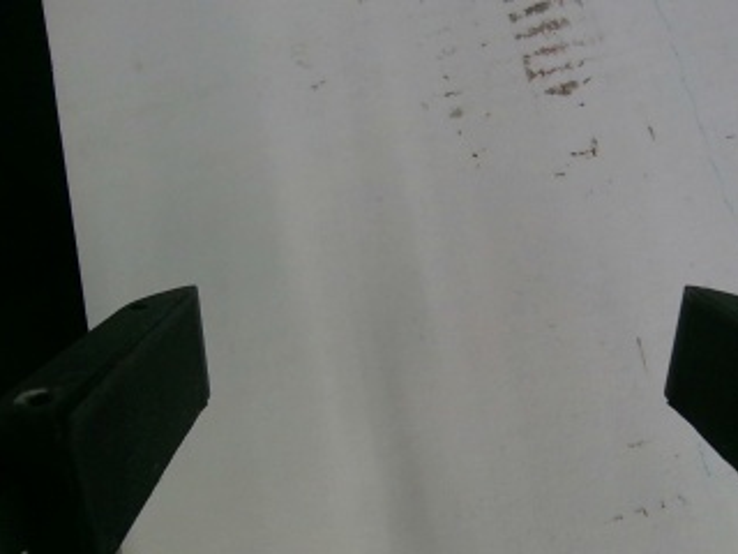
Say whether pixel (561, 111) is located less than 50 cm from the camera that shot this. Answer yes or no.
Yes.
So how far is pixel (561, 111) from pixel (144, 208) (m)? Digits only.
0.202
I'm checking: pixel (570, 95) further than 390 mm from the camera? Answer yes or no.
No.
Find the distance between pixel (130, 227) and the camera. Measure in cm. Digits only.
23.3
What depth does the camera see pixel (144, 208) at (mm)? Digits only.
234
